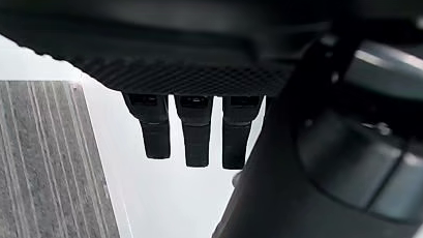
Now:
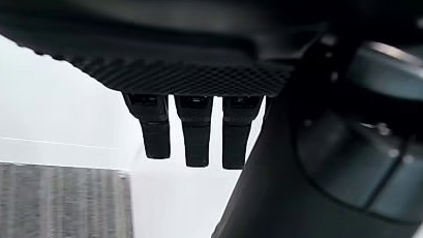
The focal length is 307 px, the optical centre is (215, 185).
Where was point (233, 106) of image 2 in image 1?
on the gripper
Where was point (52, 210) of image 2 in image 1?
[7, 125]
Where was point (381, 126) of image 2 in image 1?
on the gripper
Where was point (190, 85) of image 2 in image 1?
on the gripper
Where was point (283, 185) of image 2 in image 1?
on the gripper
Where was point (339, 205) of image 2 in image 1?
on the gripper
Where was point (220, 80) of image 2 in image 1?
on the gripper
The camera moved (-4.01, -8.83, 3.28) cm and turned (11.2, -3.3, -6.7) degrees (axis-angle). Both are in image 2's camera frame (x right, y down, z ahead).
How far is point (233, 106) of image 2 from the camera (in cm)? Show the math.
Same point in image 1: it moves with the camera, so can't triangulate
Depth ≈ 11.2 cm
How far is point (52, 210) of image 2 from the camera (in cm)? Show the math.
Same point in image 1: (7, 125)
Lens distortion: small
Corrected for the turn = (7, 125) rotated by (-11.2, 3.3, 6.7) degrees = (41, 165)
Disparity in y = 165 - 210 = -45 px
Pixels from centre = 165 - 185 = -20 px
Depth = (focal length × move down - pixels from centre × move ahead) / disparity = (307 × (-8.83) - (-20) × 3.28) / (-45) = (-2710.81 - (-65.6)) / (-45) = -2645.21 / (-45) = 58.8 cm
